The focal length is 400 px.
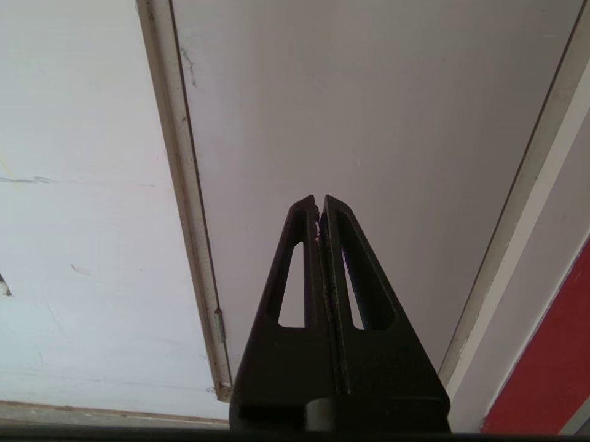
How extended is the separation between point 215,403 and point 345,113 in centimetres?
83.8

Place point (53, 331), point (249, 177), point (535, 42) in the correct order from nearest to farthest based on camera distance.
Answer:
point (535, 42), point (249, 177), point (53, 331)

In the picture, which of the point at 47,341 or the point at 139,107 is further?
the point at 47,341

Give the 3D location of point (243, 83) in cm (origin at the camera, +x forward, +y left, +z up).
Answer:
(56.8, 7.5, 19.5)

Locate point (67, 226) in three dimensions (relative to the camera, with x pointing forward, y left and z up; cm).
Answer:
(70.5, 41.0, -0.9)

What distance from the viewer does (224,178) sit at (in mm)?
665

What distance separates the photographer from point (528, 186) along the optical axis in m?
0.64

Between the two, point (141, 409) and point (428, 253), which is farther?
point (141, 409)

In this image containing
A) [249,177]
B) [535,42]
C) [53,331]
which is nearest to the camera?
[535,42]

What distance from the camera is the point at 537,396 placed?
756 millimetres

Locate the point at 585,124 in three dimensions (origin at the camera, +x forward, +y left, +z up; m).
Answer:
(0.542, -0.382, 0.127)

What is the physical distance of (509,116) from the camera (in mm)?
578

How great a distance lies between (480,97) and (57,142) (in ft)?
2.05

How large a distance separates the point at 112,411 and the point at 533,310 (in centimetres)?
108.8

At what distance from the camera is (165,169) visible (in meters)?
0.62

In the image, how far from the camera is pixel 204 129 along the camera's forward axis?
0.61 meters

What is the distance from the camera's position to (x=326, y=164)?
0.64 m

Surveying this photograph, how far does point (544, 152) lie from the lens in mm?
604

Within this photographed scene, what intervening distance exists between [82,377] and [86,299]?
1.069ft

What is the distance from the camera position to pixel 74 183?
649 millimetres

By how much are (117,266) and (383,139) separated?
540 millimetres

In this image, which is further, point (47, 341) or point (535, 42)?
point (47, 341)

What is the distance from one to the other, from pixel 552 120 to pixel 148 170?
60.1 cm
